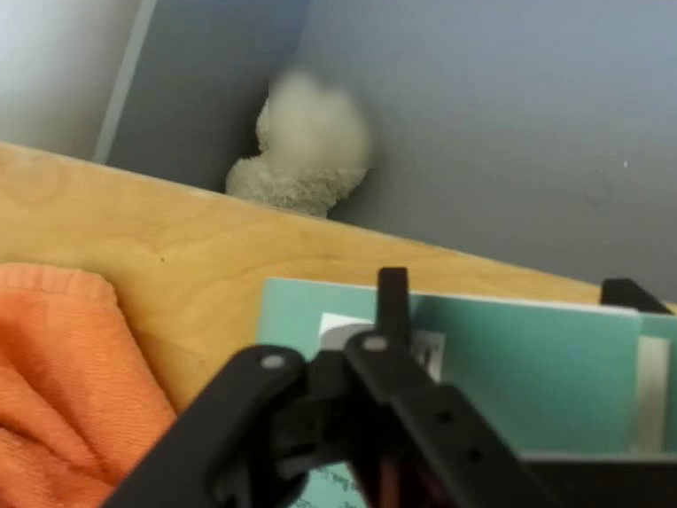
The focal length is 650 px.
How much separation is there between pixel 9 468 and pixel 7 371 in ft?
0.14

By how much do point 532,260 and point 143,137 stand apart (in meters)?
0.28

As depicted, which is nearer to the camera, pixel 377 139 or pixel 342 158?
pixel 342 158

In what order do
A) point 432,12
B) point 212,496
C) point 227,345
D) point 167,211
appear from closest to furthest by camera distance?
point 212,496 < point 227,345 < point 167,211 < point 432,12

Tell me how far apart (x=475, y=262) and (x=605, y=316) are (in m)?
0.09

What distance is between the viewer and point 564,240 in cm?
43.8

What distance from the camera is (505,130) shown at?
18.36 inches

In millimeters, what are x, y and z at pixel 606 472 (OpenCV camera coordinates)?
(39, 32, 92)

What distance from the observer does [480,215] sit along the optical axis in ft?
1.53

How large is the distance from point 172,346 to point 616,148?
31.8 cm

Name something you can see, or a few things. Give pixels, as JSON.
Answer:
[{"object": "book", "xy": [543, 379]}]

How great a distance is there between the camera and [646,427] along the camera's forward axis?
0.13 metres

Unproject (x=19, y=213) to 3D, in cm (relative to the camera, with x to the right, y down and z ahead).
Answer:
(-15.7, -2.0, 33.4)

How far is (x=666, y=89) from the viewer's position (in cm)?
41.9

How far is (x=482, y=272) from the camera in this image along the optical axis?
0.746 ft

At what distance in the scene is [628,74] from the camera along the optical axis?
0.43 metres

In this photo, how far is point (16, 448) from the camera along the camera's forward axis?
0.848ft

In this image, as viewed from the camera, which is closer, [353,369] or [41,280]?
[353,369]
